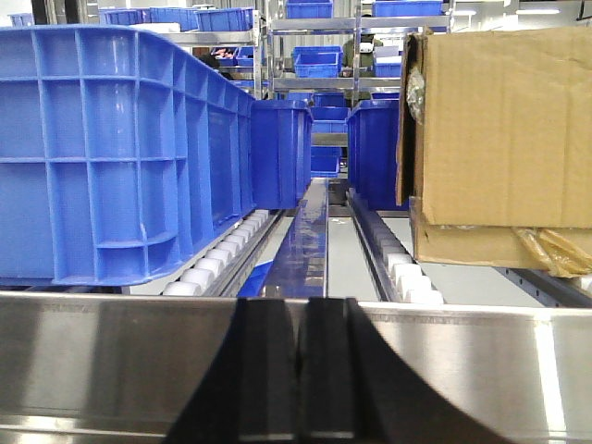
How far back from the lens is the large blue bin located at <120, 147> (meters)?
approx. 0.285 m
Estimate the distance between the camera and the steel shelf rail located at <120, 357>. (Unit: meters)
approx. 0.219 m
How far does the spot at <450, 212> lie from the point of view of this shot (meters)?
approx. 0.379 m
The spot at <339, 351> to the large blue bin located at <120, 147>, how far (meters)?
approx. 0.236 m
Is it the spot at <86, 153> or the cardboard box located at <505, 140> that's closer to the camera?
the spot at <86, 153>
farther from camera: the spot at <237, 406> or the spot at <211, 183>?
the spot at <211, 183>
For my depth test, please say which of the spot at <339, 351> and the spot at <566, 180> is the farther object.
the spot at <566, 180>
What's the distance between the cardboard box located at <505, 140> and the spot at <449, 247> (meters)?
approx. 0.099 m
